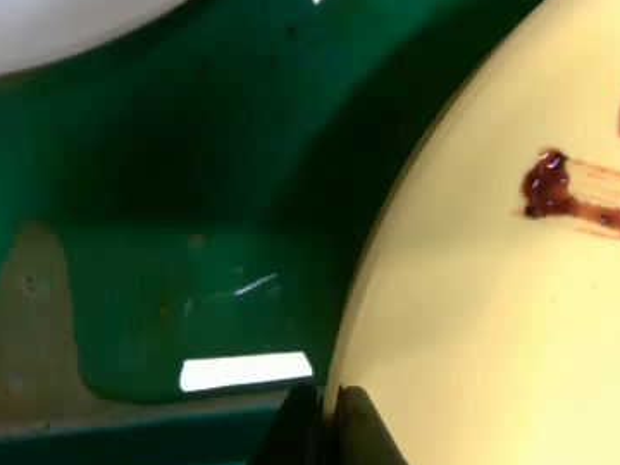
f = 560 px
- distance from camera to point (297,288)? Roughly is fine. Tell me briefly.
- The camera is 5 in from point (297,288).
- What's the camera's distance to point (123,193)? Roughly is fine. Tell me briefly.
- Maybe 4 in.
- Between point (35,319) and point (297,288), how far is it? Roughly is fine. Tell me briefly.
- 2 in
- does the camera sit more than 7.4 in from point (23,7)
Reply YES or NO.
- NO.
- How much is the distance from point (169,47) to point (23,7)? Roughly is fine. Tell me briefly.
- Around 1 in, point to point.
- In this picture, how far from the camera is point (557,347)? Roughly is fine. Tell me briefly.
- Approximately 4 in.
- Would you say point (35,319) lies more than 11 in from where the camera is? Reply YES or NO.
- NO.
- Now find how far point (557,347) is from point (123,193). Roughly is fine. Tell me briefly.
- That's roughly 4 in.
